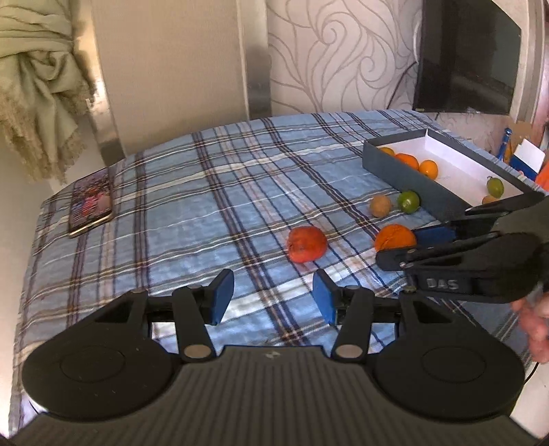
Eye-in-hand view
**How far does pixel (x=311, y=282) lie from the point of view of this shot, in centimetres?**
about 21 centimetres

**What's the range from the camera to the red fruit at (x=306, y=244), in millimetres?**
about 215 millimetres

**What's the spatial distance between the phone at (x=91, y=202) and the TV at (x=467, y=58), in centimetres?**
about 112 centimetres

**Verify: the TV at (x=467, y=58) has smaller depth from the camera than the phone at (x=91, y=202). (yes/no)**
no

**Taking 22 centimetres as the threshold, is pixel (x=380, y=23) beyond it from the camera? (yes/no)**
yes

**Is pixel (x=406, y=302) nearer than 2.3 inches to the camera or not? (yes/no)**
no

